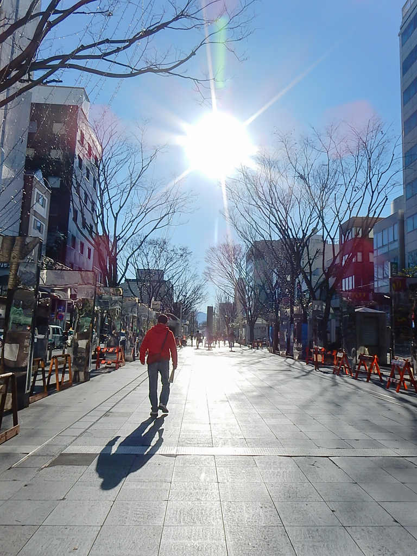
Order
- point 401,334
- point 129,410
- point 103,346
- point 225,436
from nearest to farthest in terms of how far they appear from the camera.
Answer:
point 225,436 < point 129,410 < point 401,334 < point 103,346

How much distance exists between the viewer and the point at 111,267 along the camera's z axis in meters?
21.6

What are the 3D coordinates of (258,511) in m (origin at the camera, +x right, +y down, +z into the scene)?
(0.40, 1.90, 3.78)

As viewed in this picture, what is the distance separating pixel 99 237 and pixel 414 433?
16.9 metres

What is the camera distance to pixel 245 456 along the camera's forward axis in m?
5.39

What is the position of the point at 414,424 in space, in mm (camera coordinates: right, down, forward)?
(3343, 2380, 7555)

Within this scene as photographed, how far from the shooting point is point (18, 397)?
7.95 meters

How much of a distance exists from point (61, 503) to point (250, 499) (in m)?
1.60

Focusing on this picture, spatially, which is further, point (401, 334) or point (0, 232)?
point (0, 232)

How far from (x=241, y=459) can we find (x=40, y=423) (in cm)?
337

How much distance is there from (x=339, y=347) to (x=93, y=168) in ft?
48.8

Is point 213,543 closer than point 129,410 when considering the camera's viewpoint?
Yes

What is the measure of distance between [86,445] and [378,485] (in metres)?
3.41

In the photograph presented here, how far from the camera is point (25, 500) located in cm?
391

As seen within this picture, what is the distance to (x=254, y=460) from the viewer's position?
5.24 meters

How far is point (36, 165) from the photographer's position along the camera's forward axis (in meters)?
32.0

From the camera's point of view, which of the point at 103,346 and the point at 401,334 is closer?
the point at 401,334

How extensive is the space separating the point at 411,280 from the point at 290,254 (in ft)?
42.8

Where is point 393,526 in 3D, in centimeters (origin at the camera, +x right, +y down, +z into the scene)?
(141, 190, 355)

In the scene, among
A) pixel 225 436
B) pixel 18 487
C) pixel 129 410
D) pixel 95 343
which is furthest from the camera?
pixel 95 343

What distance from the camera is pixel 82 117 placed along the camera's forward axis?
52.5 feet

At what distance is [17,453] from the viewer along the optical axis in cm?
532

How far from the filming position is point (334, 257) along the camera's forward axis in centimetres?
2369
